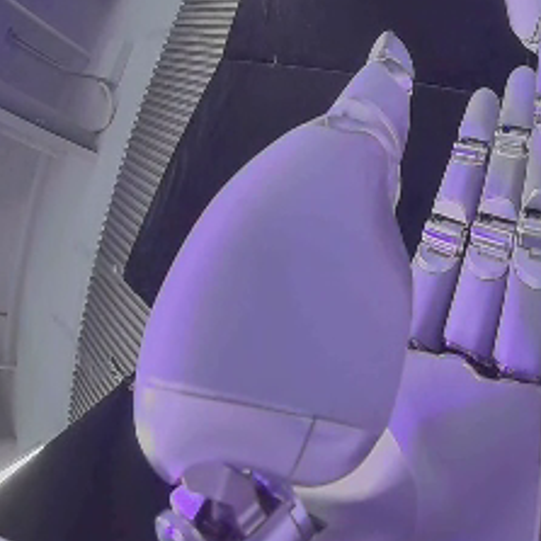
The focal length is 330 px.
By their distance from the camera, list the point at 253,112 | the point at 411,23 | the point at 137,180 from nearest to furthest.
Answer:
the point at 411,23, the point at 253,112, the point at 137,180

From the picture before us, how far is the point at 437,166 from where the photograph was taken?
2.104 ft

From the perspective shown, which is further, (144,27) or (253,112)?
(144,27)

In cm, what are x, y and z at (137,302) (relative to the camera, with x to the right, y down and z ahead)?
(-52.1, 11.4, 129.7)

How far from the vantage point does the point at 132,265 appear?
1.21m

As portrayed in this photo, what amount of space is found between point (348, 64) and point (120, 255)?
1125 millimetres

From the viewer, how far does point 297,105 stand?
882 mm

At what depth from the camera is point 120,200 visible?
1.45 m

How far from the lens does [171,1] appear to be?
4.672 feet

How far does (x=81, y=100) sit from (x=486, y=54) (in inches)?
78.37

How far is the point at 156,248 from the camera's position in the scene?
114.4 centimetres

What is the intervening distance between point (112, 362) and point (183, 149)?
0.76 m

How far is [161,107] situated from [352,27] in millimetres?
903

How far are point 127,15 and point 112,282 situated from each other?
1132 mm

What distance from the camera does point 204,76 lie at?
3.956 feet

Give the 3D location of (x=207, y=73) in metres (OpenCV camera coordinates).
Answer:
(-0.273, -0.588, 1.198)

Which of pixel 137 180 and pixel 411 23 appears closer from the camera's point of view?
pixel 411 23

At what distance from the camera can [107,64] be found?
159.5cm

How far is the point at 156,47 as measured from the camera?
4.676 feet

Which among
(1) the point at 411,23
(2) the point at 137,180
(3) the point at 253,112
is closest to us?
(1) the point at 411,23

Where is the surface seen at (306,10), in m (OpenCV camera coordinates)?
(0.084, -0.642, 0.891)

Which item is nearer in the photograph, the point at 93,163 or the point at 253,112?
the point at 253,112

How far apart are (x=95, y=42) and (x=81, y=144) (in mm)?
472
